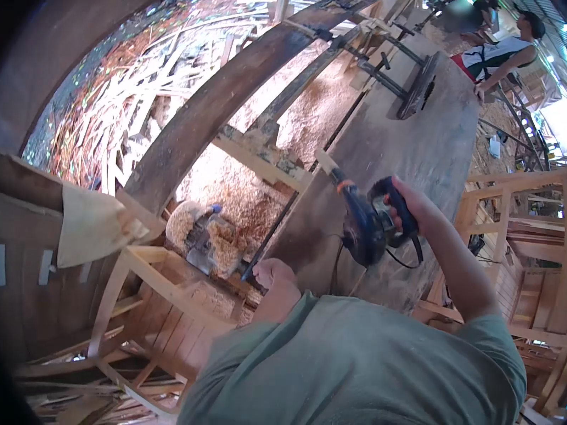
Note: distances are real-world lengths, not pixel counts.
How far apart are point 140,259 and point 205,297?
49.6cm

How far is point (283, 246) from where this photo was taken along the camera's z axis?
642 millimetres

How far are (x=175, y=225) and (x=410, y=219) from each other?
946mm

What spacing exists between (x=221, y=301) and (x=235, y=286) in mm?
128

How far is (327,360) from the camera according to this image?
0.676ft

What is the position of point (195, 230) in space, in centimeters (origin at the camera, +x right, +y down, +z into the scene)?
(-41.7, 8.5, 96.5)

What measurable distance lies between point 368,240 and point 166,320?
1.24 metres

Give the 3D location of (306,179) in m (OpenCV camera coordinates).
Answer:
(0.075, -0.108, 0.702)

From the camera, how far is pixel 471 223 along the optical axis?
1198 mm

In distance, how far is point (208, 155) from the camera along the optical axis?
1.28 meters

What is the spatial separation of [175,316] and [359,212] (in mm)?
1181

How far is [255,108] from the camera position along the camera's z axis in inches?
54.15

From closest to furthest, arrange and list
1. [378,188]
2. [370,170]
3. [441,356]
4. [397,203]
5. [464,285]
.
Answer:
[441,356] → [464,285] → [397,203] → [378,188] → [370,170]

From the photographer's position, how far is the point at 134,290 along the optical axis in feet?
3.22

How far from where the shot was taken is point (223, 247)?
90.6cm

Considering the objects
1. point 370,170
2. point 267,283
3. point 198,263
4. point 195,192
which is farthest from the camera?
point 195,192

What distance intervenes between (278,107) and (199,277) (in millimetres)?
960

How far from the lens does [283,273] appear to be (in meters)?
0.56

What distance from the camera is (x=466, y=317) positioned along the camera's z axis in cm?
25.9

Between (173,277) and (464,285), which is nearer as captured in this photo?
(464,285)

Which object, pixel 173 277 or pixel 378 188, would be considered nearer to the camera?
pixel 378 188

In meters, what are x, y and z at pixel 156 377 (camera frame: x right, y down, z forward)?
(-0.724, 0.884, 0.771)

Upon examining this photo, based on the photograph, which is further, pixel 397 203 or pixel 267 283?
pixel 267 283
